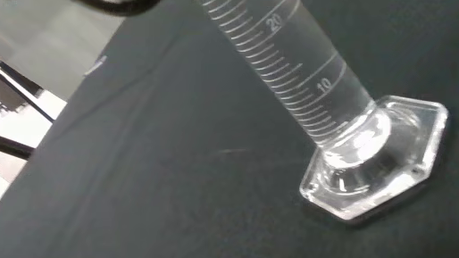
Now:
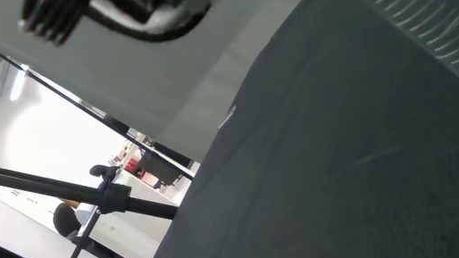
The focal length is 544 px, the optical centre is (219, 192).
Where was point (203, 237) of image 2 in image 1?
[62, 187]
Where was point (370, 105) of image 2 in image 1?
[232, 104]
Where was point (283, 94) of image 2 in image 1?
[156, 62]
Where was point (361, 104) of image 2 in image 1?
[225, 100]
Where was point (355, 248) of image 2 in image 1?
[205, 225]
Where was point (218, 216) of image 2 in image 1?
[80, 169]
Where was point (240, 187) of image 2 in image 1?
[105, 145]
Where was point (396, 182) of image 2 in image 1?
[244, 178]
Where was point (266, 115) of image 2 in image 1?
[137, 79]
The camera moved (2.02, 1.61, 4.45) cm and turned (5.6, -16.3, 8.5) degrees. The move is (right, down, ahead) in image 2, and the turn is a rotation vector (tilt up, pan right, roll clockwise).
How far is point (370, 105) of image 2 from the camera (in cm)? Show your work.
Same point in image 1: (232, 104)
Lens distortion: small
Without the rotation = (232, 104) rotated by (-5.6, 16.3, -8.5) degrees = (381, 143)
Shift in y = 143 - 105 = 38 px
Pixels from centre = 143 - 192 = -49 px
Depth = (focal length * move down - pixels from centre * move ahead) / shift = (544 * 1.61 - (-49) * 4.45) / 38 = (875.84 - (-218.05)) / 38 = 1093.89 / 38 = 28.8 cm
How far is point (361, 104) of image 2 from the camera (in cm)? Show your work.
Same point in image 1: (225, 100)
Lens distortion: small
Without the rotation = (225, 100) rotated by (-5.6, 16.3, -8.5) degrees = (373, 140)
Shift in y = 140 - 104 = 36 px
Pixels from centre = 140 - 192 = -52 px
Depth = (focal length * move down - pixels from centre * move ahead) / shift = (544 * 1.61 - (-52) * 4.45) / 36 = (875.84 - (-231.4)) / 36 = 1107.24 / 36 = 30.8 cm
